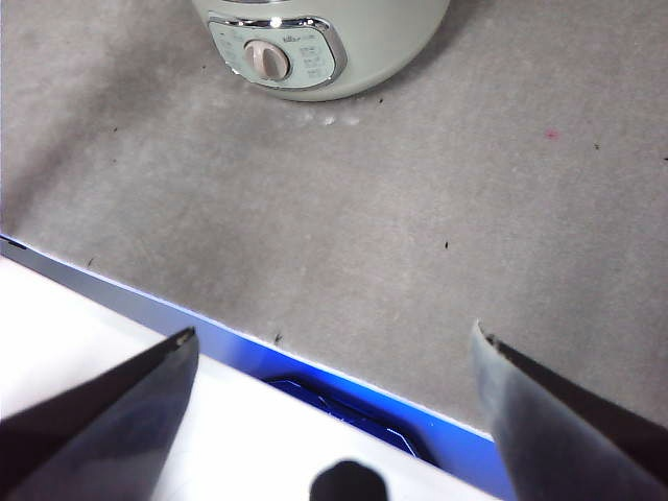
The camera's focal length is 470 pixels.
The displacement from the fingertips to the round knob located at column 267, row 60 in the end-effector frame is 6 centimeters left, 8 centimeters up and 31 centimeters forward.
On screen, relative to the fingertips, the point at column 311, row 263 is higher.
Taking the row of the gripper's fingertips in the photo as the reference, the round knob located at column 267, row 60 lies above it.
